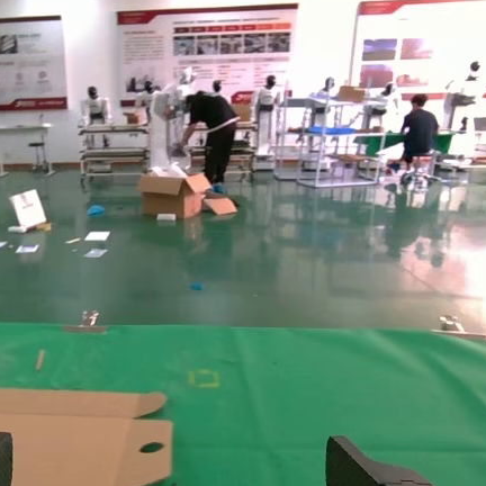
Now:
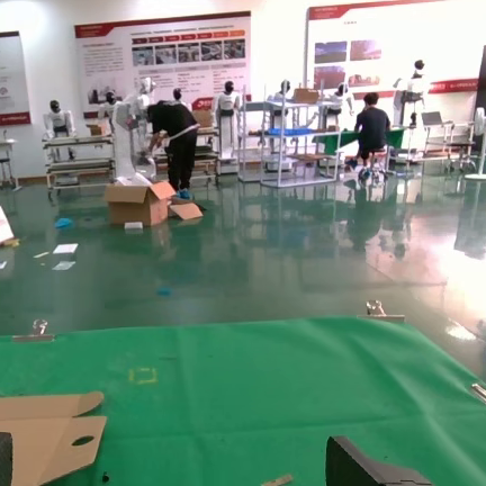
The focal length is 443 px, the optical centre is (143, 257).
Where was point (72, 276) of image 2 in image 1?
[103, 264]
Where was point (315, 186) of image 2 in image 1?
[353, 188]
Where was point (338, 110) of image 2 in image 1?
[382, 111]
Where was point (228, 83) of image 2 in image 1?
[270, 77]
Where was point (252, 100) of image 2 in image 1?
[293, 96]
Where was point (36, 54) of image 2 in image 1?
[76, 39]
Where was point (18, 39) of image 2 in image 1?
[60, 24]
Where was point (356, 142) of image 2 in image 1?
[400, 144]
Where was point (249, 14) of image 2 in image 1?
[296, 6]
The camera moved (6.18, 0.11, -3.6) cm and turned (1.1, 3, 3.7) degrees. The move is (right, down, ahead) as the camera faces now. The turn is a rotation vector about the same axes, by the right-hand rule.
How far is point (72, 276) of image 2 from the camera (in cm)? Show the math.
In image 1: (103, 264)
Lens distortion: small
Corrected for the turn = (103, 264) rotated by (-1.1, -3, -3.7) degrees = (80, 276)
Disparity in x = 80 − 72 = 8 px, too small to triangulate
Estimated depth ≈ 344.5 cm
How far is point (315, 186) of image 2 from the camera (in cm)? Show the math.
In image 1: (353, 188)
Lens distortion: small
Corrected for the turn = (353, 188) rotated by (-1.1, -3, -3.7) degrees = (320, 186)
Disparity in x = 320 − 315 = 5 px, too small to triangulate
Estimated depth ≈ 615.8 cm
